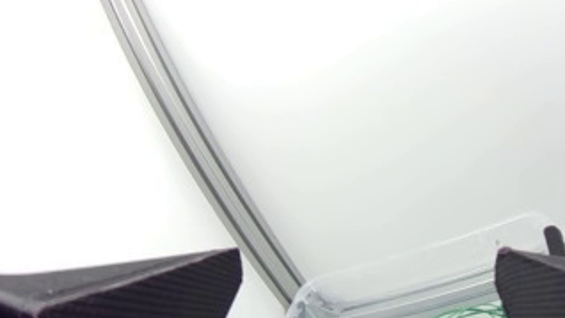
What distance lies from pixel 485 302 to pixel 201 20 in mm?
544

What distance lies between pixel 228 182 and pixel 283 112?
13.0 centimetres

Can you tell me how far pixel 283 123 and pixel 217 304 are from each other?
456mm

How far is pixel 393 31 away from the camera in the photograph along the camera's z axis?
42.6 cm

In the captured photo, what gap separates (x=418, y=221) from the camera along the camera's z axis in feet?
1.678

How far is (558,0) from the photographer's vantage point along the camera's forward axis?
1.102 feet

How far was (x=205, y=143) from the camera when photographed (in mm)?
561

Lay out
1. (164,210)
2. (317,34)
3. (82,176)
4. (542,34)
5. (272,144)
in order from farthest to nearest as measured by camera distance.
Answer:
1. (272,144)
2. (164,210)
3. (317,34)
4. (82,176)
5. (542,34)

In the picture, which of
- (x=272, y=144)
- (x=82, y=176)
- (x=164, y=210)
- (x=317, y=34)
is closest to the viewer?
(x=82, y=176)

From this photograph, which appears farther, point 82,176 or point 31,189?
point 82,176

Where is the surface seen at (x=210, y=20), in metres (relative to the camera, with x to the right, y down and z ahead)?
(-0.101, -0.181, 0.509)

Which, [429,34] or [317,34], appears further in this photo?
[317,34]

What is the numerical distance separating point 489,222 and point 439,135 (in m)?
0.141

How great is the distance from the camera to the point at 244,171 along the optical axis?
1.918ft

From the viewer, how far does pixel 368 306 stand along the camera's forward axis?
55.7cm

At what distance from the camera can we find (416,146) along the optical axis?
47.1cm

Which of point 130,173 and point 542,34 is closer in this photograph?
point 542,34

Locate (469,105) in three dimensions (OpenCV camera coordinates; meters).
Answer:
(0.214, -0.062, 0.425)

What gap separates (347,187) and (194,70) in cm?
26.7

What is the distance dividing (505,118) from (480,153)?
55 millimetres

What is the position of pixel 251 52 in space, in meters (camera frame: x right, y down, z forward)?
(-0.043, -0.135, 0.505)

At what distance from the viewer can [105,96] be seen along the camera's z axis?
1.599ft

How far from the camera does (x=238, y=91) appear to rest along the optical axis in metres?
0.535
